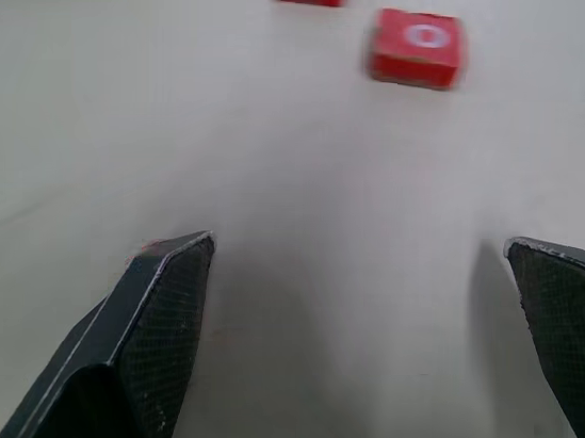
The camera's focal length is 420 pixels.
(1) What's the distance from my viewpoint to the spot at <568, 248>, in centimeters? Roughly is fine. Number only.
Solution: 8
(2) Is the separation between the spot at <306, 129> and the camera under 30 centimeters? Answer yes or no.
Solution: yes
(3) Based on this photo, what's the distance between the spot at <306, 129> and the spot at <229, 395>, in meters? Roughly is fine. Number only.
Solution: 0.08
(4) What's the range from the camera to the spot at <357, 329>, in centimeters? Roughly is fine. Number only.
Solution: 10
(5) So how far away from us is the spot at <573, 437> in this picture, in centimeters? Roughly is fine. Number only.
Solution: 9
